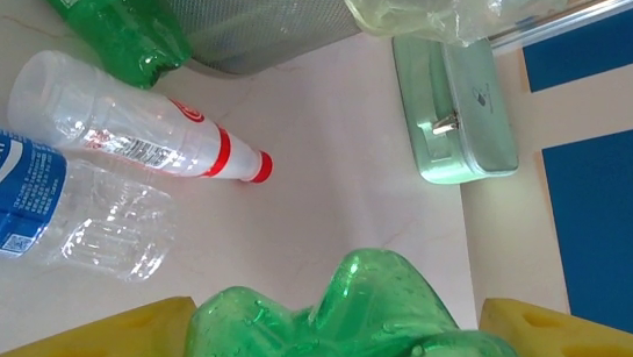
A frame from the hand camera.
Q: teleop check: sideways distance from claw to the blue label at pixel 28,205? In millimetres, please. Count right as positive.
A: -154
Q: Along the gripper's pointing direction, how far is the fingertip plane from the red cap at pixel 263,166? In millimetres, please.
A: 289
Q: How far ahead of the fingertips, in the direction they point, is the blue label at pixel 28,205? In millimetres, please.
A: 123
Q: Looking at the image, is the red cap at pixel 263,166 situated on the gripper's left or right?
A: left
